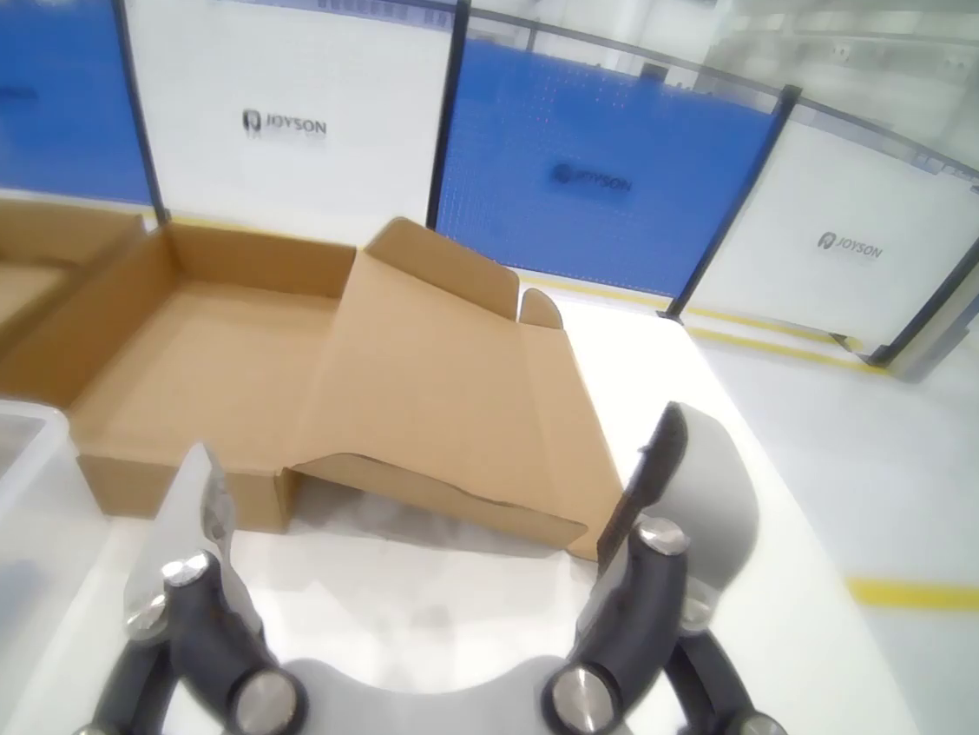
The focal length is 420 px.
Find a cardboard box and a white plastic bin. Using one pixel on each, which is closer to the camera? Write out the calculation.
Cardboard box: pixel (390, 369), depth: about 34.2 cm
White plastic bin: pixel (19, 551), depth: about 18.8 cm
Depths: 18.8 < 34.2
Closer to the camera: white plastic bin
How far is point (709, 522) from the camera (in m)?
0.075
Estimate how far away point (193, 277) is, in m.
0.483
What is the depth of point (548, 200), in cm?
210.8
